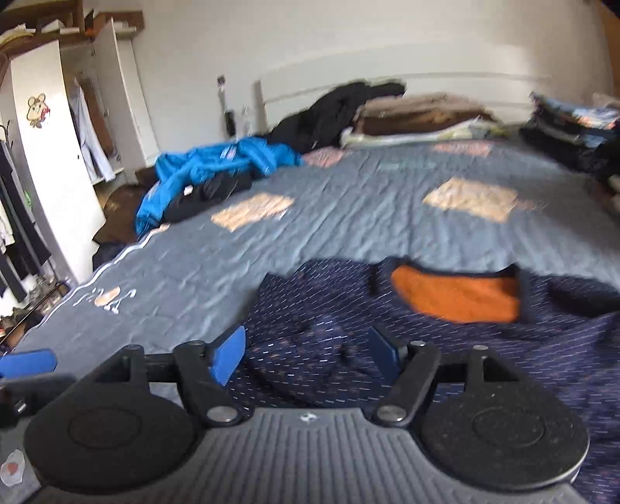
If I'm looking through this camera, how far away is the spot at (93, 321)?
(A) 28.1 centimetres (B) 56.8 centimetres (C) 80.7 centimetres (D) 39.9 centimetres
D
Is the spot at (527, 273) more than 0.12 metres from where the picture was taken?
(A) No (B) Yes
B
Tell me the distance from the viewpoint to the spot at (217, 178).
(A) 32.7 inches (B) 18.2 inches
A
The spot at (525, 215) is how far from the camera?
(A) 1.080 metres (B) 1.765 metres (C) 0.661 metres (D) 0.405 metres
D
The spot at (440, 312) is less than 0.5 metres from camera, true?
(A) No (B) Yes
B
